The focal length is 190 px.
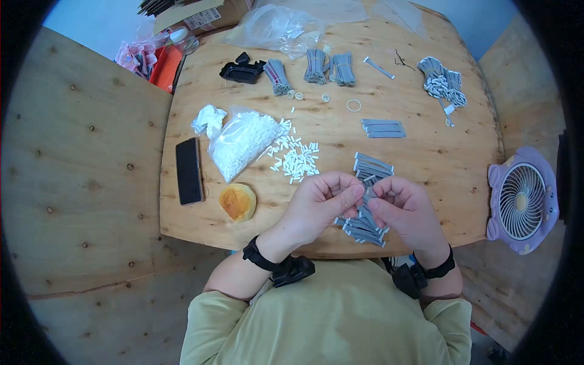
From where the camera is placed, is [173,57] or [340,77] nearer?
[340,77]

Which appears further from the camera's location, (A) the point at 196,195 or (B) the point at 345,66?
(A) the point at 196,195

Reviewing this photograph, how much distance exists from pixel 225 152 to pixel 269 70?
21.8 centimetres

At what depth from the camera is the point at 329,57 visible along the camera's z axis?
39.1 centimetres

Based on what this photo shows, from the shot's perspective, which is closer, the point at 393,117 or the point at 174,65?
the point at 393,117

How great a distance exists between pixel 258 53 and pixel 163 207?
0.508 meters

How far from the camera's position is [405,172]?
0.342m

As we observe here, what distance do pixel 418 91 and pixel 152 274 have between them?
2.915 feet

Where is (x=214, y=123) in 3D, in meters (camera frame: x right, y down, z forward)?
(-0.164, -0.125, 0.402)

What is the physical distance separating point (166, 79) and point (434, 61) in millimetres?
814

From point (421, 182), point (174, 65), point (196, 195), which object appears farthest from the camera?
point (174, 65)

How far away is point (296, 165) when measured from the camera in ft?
1.261

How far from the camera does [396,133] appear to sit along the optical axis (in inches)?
13.83

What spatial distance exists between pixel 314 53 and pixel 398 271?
0.468 m

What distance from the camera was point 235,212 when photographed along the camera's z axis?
35.4 cm

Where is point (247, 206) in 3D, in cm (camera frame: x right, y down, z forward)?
(-7.4, 5.6, 36.2)

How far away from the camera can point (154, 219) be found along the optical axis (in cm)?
43.5

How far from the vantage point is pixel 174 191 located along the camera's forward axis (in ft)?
1.437

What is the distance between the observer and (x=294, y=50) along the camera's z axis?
0.408m

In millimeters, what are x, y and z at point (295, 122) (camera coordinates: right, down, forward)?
(21, -120, 397)

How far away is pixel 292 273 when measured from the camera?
0.808 ft

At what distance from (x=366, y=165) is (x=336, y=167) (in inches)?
2.50

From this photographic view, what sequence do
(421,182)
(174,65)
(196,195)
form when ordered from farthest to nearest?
1. (174,65)
2. (196,195)
3. (421,182)
